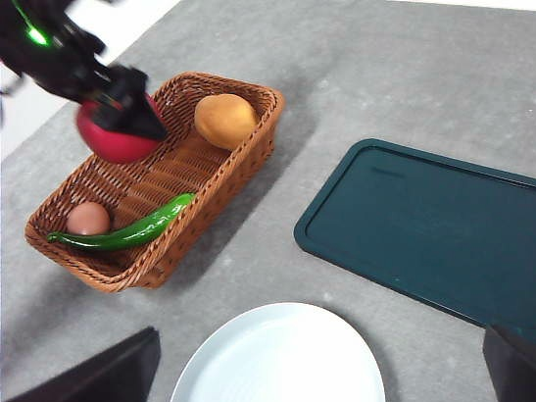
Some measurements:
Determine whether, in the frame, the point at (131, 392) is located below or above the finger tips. Below
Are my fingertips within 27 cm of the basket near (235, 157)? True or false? False
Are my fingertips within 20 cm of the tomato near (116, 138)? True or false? False
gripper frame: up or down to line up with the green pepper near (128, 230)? Down
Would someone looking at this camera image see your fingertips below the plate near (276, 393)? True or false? False
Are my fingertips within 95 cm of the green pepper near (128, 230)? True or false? True
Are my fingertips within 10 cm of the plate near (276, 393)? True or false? False
